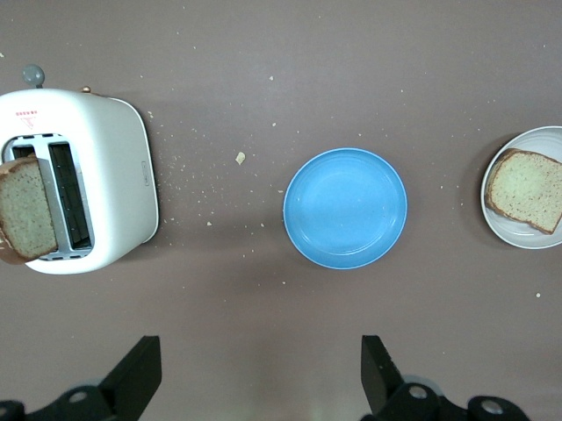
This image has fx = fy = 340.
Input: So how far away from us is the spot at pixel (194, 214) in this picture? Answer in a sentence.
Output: The range from the camera to the spot at pixel (194, 214) is 56.9 cm.
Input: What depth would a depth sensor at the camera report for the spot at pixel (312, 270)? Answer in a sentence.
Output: The camera sees the spot at pixel (312, 270) at a depth of 59.0 cm.
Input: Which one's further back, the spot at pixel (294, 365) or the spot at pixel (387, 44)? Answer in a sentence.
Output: When the spot at pixel (294, 365) and the spot at pixel (387, 44) are compared by camera distance, the farther is the spot at pixel (294, 365).
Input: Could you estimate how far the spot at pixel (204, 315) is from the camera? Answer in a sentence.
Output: The distance from the camera to the spot at pixel (204, 315) is 60.7 cm.
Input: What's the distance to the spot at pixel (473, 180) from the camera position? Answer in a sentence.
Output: The spot at pixel (473, 180) has a depth from the camera of 55.9 cm.
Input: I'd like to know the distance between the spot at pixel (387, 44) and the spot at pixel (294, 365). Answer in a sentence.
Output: A string stretched from the spot at pixel (387, 44) to the spot at pixel (294, 365) would measure 56.9 cm.
